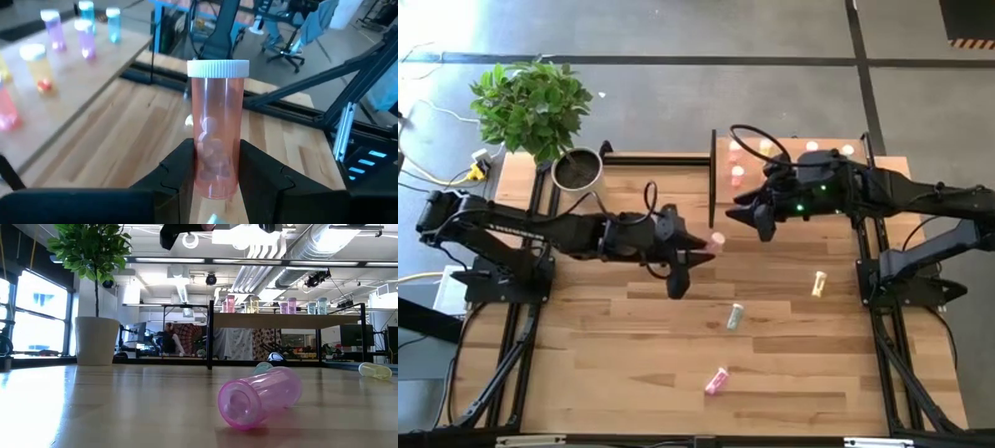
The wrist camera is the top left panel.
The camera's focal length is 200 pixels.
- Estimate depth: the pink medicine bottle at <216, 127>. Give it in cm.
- 8.8cm
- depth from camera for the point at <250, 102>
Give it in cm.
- 58.1cm
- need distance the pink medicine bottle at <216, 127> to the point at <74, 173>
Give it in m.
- 0.369m
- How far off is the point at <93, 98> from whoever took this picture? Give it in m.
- 0.307m
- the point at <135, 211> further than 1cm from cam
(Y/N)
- Y
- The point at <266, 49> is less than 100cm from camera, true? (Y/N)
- N
